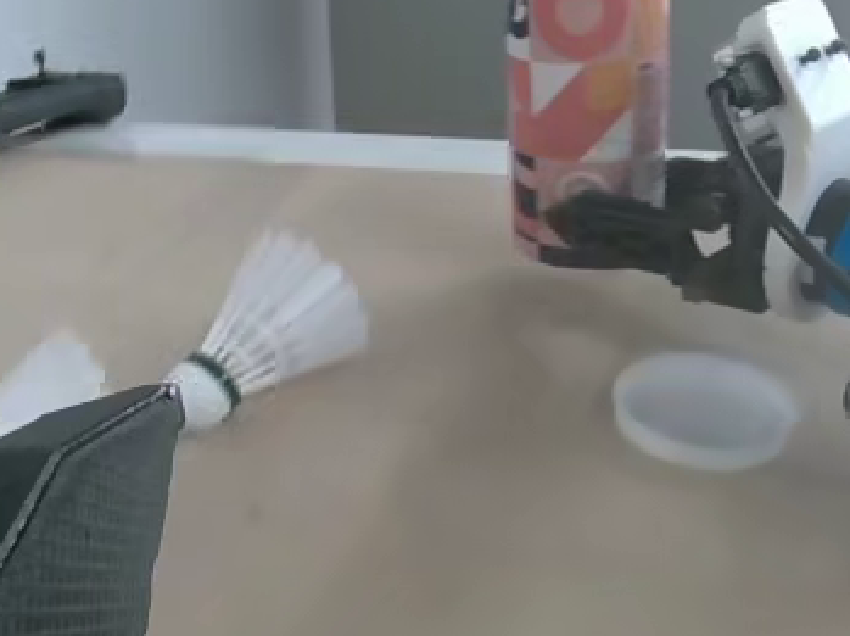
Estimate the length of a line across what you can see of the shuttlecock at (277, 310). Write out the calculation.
Actual span ~ 7.1 cm
Endpoints: (189, 355), (345, 276)
Apparent span = sqrt((345 - 189)**2 + (355 - 276)**2) = 175 px
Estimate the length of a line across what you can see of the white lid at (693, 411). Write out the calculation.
Actual span ~ 7.1 cm
Endpoints: (617, 411), (797, 411)
Apparent span = 797 - 617 = 180 px
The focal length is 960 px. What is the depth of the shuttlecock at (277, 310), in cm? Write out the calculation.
Depth = focal length * actual span / apparent span = 960 * 7.1 / 175 = 38.9 cm
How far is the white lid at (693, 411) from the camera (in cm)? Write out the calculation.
Depth = focal length * actual span / apparent span = 960 * 7.1 / 180 = 37.9 cm
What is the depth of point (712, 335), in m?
0.43
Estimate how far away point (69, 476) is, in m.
0.07
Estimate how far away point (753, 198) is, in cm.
35.7
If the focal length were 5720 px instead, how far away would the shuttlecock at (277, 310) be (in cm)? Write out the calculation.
Depth = focal length * actual span / apparent span = 5720 * 7.1 / 175 = 232.1 cm
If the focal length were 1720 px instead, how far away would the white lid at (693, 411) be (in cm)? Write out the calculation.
Depth = focal length * actual span / apparent span = 1720 * 7.1 / 180 = 67.8 cm
